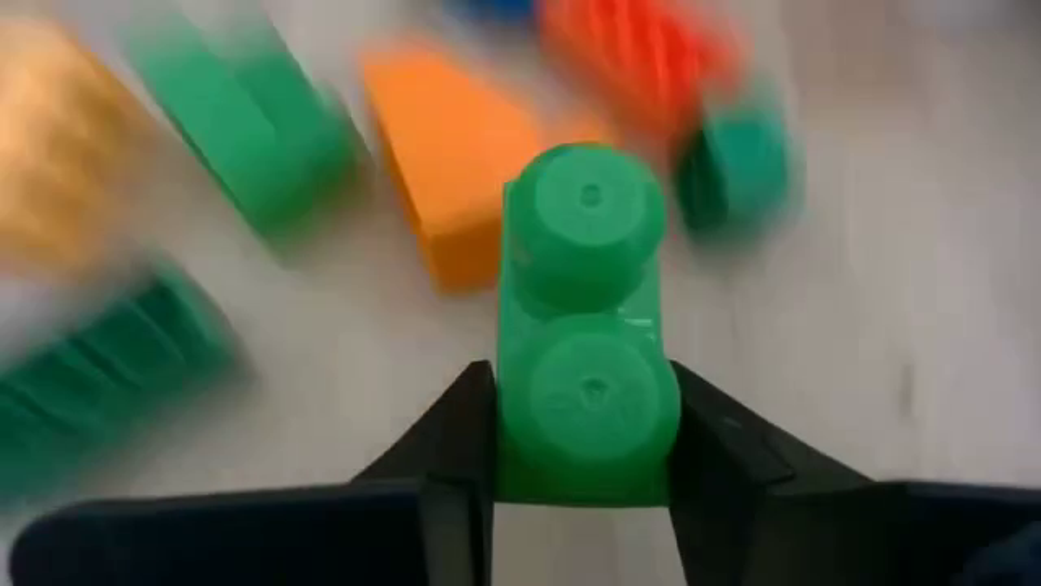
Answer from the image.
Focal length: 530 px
A grasp on the green brick requires a jaw opening of about 0.029 m.
The orange wedge at (457, 155) and the green brick at (586, 310) sit about 0.063 m from each other.
In real life, the green brick is about 0.059 m long.
